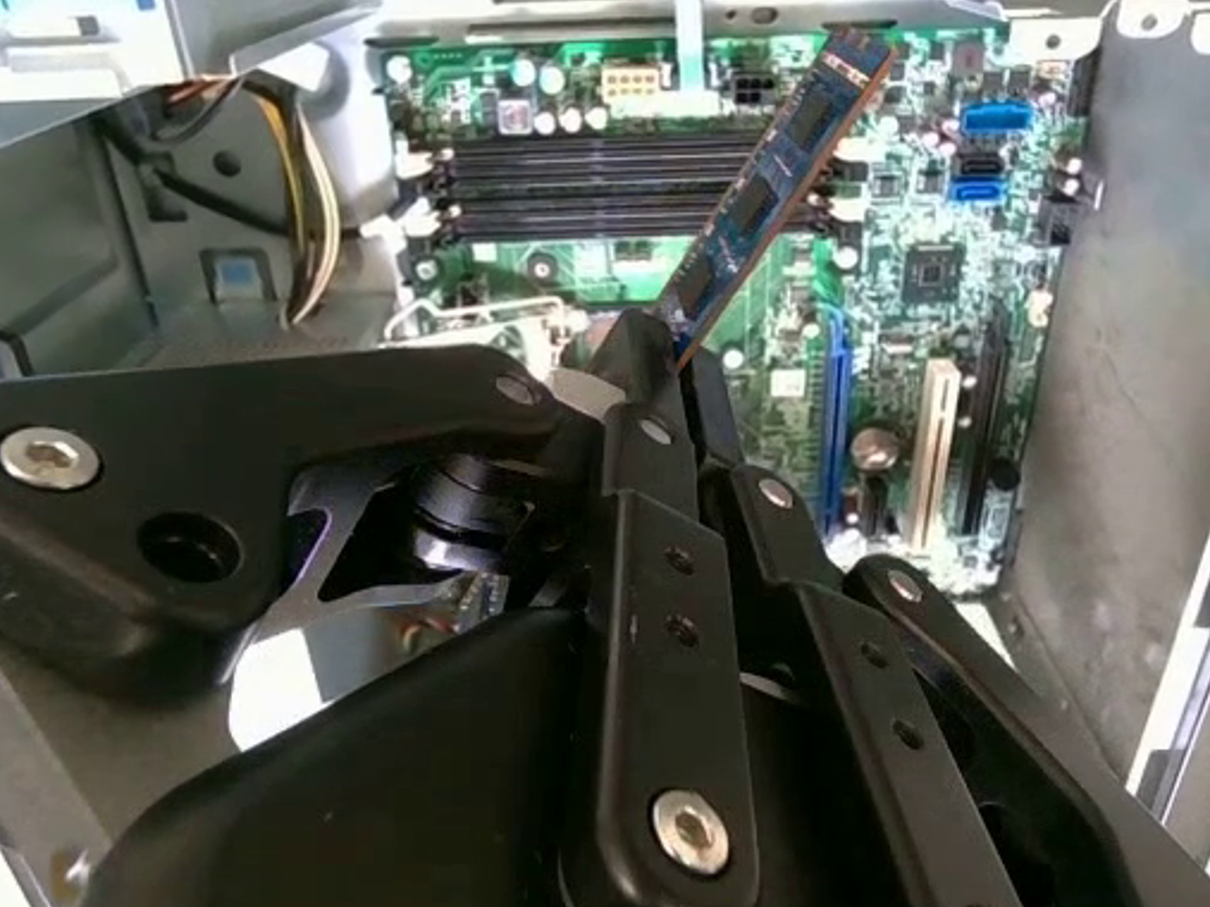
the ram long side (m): 0.054
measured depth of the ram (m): 0.138
